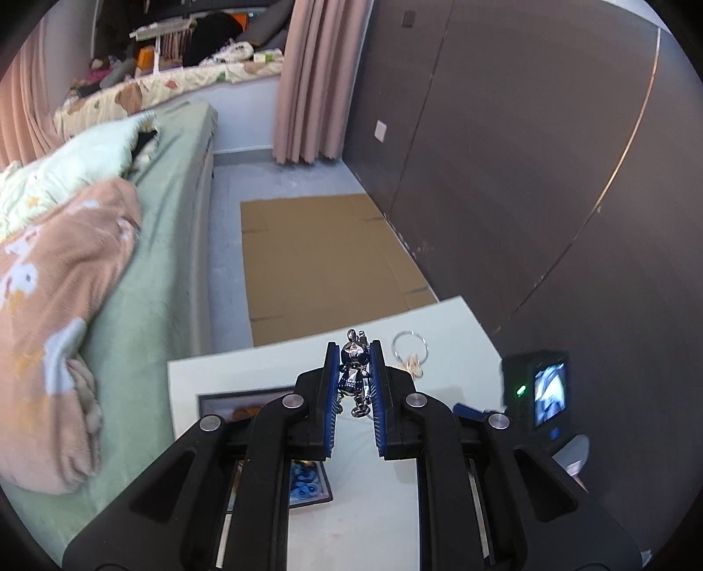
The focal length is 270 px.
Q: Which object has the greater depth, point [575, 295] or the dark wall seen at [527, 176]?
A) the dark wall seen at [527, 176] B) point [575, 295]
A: A) the dark wall seen at [527, 176]
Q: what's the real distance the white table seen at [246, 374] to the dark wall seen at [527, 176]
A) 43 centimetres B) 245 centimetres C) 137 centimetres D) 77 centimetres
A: D) 77 centimetres
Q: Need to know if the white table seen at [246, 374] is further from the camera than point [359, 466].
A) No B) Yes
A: B) Yes
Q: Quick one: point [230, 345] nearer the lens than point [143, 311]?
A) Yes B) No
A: B) No
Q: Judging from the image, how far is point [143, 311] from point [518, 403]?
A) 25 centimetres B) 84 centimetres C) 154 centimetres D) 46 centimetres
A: D) 46 centimetres
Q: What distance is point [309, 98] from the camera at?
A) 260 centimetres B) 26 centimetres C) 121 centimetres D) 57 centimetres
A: C) 121 centimetres
